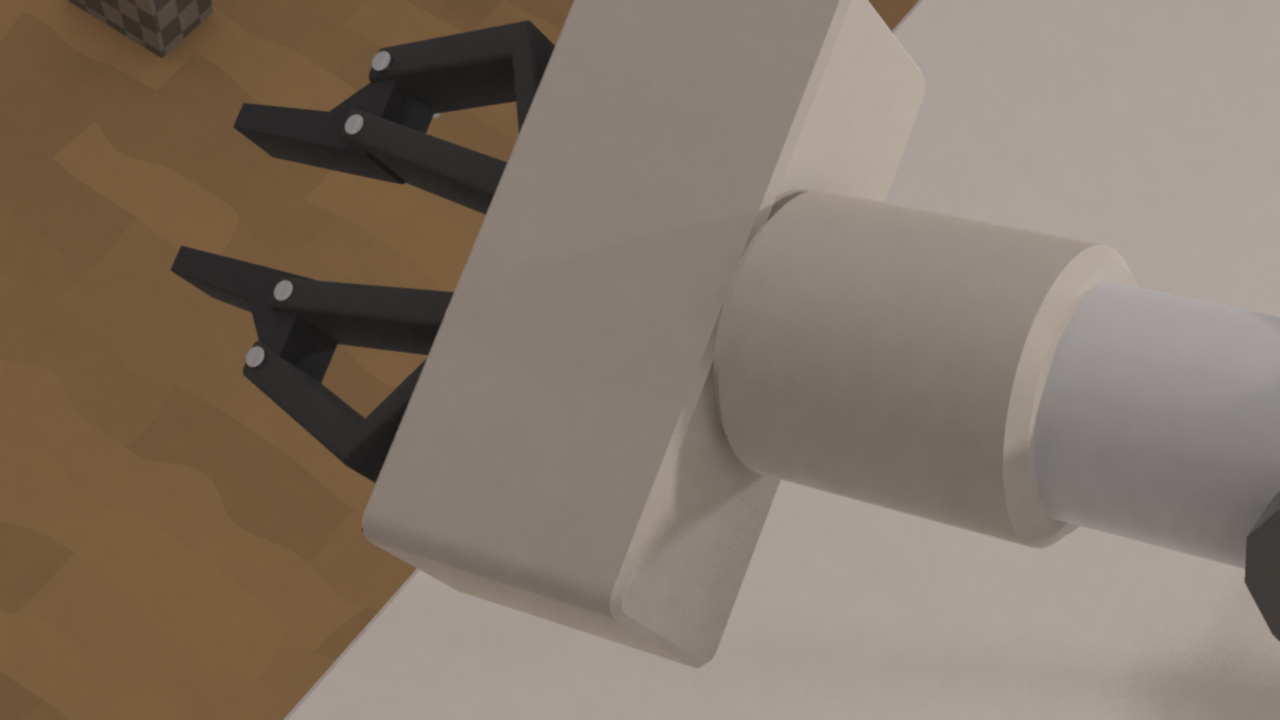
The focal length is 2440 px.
If I drew a straight line from the spot at (x=1236, y=418) to the spot at (x=95, y=502), how long would it be? Give it in cm. Answer in a sentence. The distance of the spot at (x=1236, y=418) from the spot at (x=95, y=502) is about 158.5 centimetres.
Compare the depth of the spot at (x=412, y=435) and the spot at (x=95, y=502); which is closer to the camera? Answer in a sentence. Looking at the spot at (x=412, y=435) and the spot at (x=95, y=502), the camera sits closer to the spot at (x=412, y=435).
For this image, determine the depth of the spot at (x=97, y=633). Give it in cm. Answer in a sentence. The picture puts the spot at (x=97, y=633) at a depth of 182.7 centimetres.
Compare the depth of the spot at (x=902, y=76) and the spot at (x=316, y=593); which is closer to the camera? Answer in a sentence. Between the spot at (x=902, y=76) and the spot at (x=316, y=593), the one closer to the camera is the spot at (x=902, y=76).
Next, the distance between the spot at (x=412, y=435) and the spot at (x=316, y=593). Give it in cm. Answer in a sentence. The straight-line distance between the spot at (x=412, y=435) and the spot at (x=316, y=593) is 140.9 centimetres.
From the camera, how far is the spot at (x=492, y=530)? Give it in cm. Answer in a sentence. Measured from the camera, the spot at (x=492, y=530) is 44.8 centimetres away.
Tell me the distance from the viewpoint to the spot at (x=1236, y=418). Give it in cm. Answer in a sentence. The distance from the camera to the spot at (x=1236, y=418) is 39.3 centimetres.
